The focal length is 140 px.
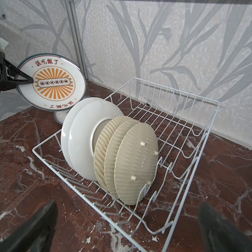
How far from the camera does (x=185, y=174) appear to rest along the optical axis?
41.0cm

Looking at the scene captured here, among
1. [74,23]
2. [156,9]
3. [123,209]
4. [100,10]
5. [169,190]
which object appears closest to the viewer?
[123,209]

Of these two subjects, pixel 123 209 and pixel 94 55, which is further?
pixel 94 55

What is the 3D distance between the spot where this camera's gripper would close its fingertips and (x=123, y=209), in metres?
0.290

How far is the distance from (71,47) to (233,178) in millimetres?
904

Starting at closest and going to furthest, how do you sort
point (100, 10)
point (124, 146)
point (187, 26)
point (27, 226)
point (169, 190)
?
1. point (27, 226)
2. point (124, 146)
3. point (169, 190)
4. point (187, 26)
5. point (100, 10)

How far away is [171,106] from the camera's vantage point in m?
0.627

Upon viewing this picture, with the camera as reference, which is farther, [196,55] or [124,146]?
[196,55]

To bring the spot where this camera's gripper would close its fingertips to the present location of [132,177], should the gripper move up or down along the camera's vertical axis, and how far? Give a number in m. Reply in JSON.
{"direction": "down", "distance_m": 0.049}

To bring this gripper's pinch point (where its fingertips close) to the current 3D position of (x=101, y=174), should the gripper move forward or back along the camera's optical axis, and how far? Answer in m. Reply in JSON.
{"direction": "forward", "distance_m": 0.202}

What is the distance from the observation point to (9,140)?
20.53 inches

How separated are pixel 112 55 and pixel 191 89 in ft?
1.314

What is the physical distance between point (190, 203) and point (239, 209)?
115 millimetres

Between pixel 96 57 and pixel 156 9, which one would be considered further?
pixel 96 57

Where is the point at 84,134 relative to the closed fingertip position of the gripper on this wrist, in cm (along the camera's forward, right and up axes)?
(22.6, -9.4, 3.4)

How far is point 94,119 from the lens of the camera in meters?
0.339

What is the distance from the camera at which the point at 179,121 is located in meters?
0.574

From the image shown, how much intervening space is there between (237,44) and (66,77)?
530 millimetres

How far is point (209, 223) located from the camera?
81mm

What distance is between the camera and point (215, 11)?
395mm

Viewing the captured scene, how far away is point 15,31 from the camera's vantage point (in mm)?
589

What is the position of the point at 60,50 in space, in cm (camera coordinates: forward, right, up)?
(75.1, -34.6, 37.2)

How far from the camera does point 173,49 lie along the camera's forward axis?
0.512m

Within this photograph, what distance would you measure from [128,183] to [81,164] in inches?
4.48

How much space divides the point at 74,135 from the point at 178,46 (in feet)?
1.469

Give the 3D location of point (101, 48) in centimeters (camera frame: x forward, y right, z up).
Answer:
(72.4, -12.7, 36.5)

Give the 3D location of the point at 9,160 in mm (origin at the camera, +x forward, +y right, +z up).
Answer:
(459, -381, -104)
